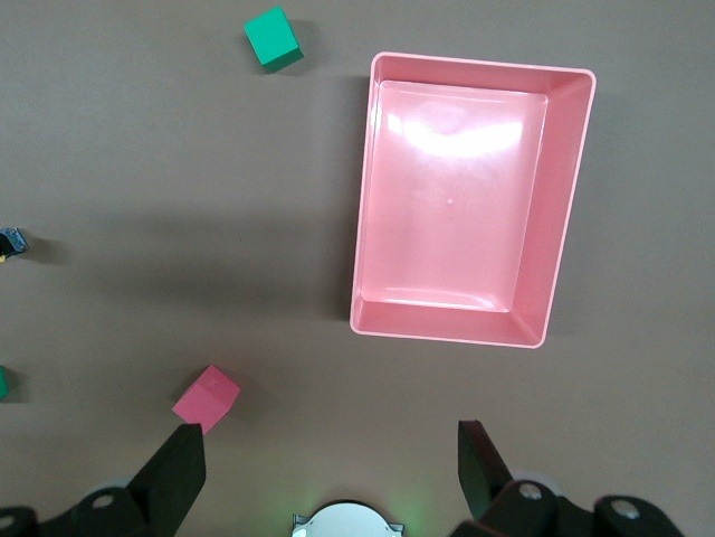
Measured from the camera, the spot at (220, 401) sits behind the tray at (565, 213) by 0.11 m.
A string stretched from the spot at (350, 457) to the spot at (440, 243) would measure 0.37 m.
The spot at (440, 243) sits 0.60 m from the camera.
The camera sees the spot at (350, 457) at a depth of 0.69 m.
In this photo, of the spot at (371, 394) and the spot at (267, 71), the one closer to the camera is the spot at (267, 71).
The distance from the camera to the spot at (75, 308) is 0.64 m.
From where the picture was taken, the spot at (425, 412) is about 0.67 m away.
